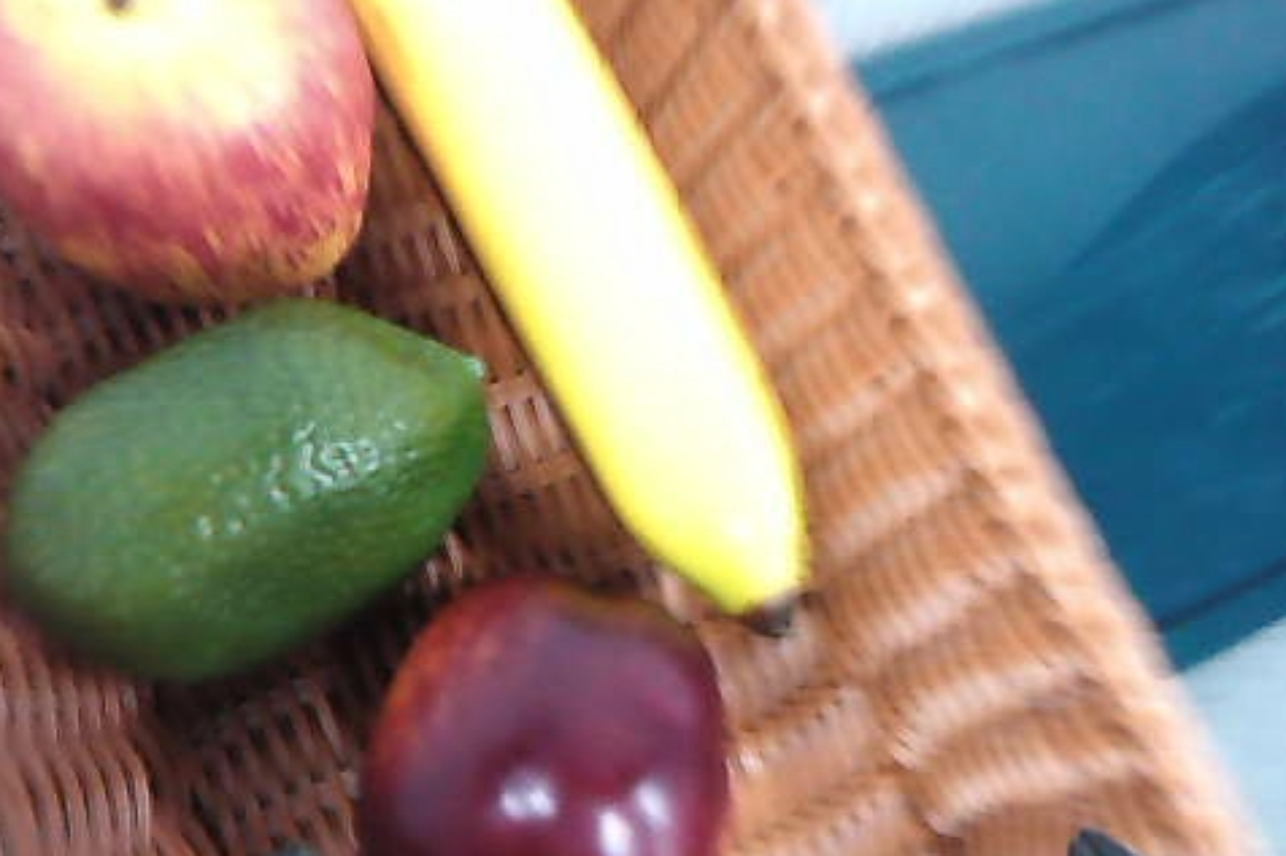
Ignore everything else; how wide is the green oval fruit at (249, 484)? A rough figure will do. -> About 5 centimeters.
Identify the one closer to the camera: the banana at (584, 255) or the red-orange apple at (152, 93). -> The red-orange apple.
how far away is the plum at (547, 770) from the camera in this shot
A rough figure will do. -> About 19 centimeters.
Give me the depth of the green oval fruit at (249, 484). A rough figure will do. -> About 20 centimeters.
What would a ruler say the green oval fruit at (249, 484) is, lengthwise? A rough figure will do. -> About 9 centimeters.
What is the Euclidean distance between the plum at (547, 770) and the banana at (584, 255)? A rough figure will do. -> About 10 centimeters.
